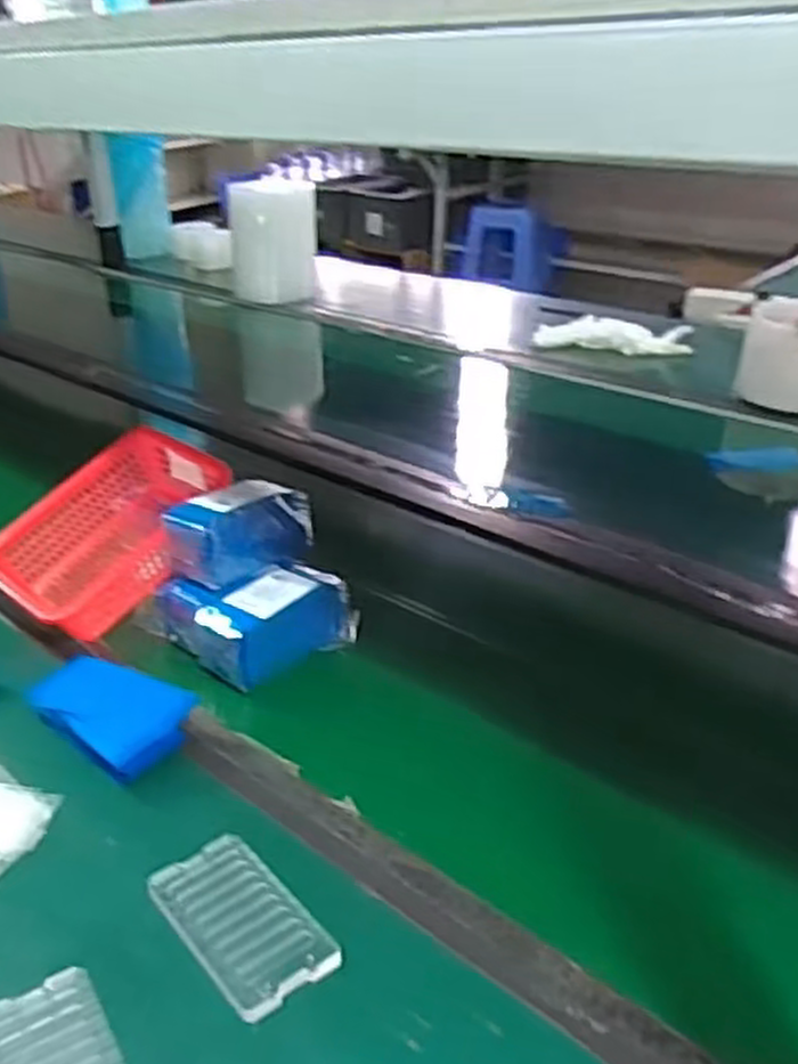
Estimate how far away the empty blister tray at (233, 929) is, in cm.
56.0
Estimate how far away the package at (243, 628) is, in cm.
81.8
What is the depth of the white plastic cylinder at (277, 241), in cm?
180.3
